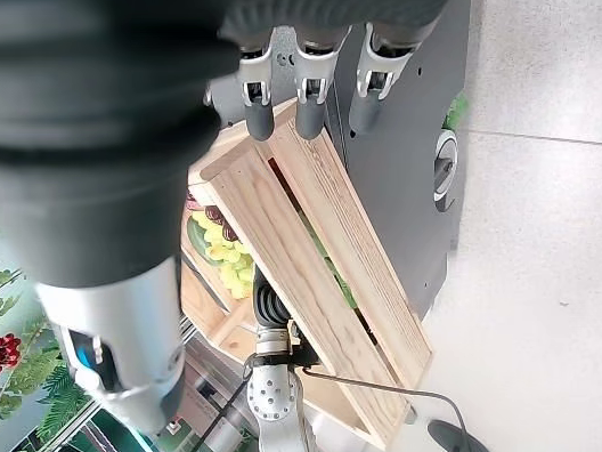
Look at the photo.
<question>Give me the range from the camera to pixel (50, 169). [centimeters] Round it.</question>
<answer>5 centimeters</answer>
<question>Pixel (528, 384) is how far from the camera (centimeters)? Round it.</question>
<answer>108 centimeters</answer>
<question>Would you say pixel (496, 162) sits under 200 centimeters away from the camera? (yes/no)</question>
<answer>yes</answer>
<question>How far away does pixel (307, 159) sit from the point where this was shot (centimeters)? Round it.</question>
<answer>31 centimeters</answer>
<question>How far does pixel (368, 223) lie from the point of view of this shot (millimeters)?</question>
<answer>370 millimeters</answer>
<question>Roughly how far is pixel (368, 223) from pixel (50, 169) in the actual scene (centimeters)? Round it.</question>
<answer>34 centimeters</answer>
